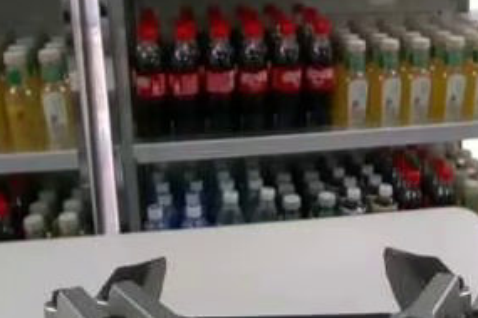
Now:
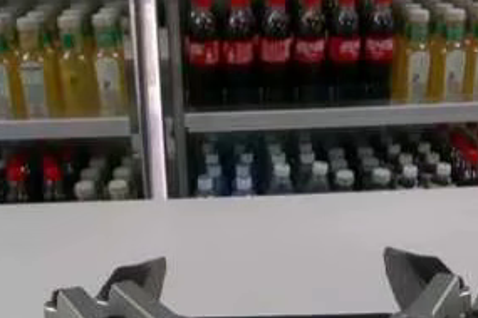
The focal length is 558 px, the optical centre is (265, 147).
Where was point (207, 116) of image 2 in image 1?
[155, 146]
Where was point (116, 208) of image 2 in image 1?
[66, 241]
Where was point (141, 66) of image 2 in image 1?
[88, 101]
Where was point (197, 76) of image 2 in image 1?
[144, 108]
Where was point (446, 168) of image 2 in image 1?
[388, 189]
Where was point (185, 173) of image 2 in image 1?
[136, 202]
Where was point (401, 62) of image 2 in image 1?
[341, 90]
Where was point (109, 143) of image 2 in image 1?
[58, 176]
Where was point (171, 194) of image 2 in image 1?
[123, 224]
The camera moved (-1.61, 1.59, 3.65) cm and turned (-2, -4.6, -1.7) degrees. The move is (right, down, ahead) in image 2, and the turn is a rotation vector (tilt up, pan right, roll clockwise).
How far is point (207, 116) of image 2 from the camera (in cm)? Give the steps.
Same point in image 1: (155, 146)
Lens distortion: small
With the camera's turn undone = (155, 146) rotated by (2, 4.6, 1.7) degrees = (201, 124)
Shift in y = 124 − 116 = 8 px, too small to triangulate
Estimated depth ≈ 110.2 cm
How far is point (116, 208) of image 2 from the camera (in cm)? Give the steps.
Same point in image 1: (66, 241)
Lens distortion: small
With the camera's turn undone = (66, 241) rotated by (2, 4.6, 1.7) degrees = (114, 214)
Shift in y = 214 − 208 = 6 px, too small to triangulate
Estimated depth ≈ 58.1 cm
